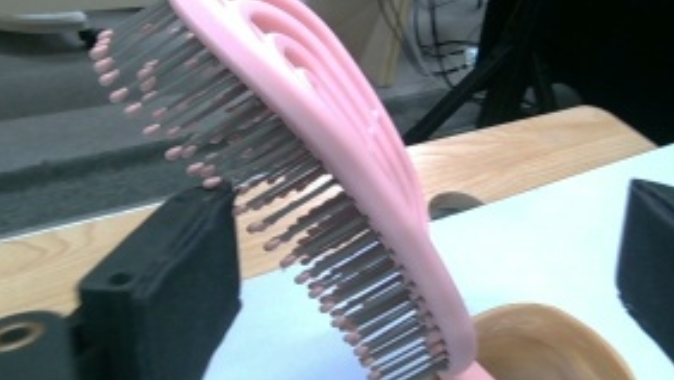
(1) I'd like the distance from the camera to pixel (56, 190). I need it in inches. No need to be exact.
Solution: 47
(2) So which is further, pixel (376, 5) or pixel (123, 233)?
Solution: pixel (376, 5)
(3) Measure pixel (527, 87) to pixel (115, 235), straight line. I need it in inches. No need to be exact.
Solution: 48
